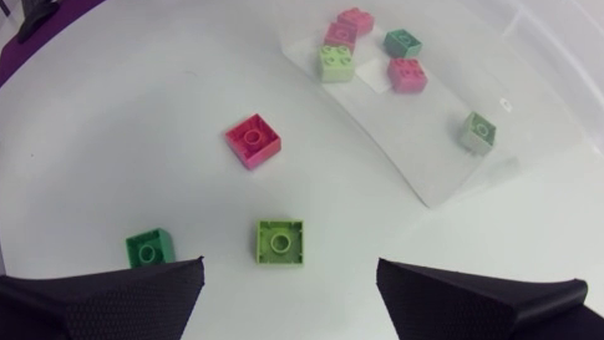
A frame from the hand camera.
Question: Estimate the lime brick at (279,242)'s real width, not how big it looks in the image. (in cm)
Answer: 3.2 cm

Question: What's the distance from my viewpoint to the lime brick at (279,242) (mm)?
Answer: 195 mm

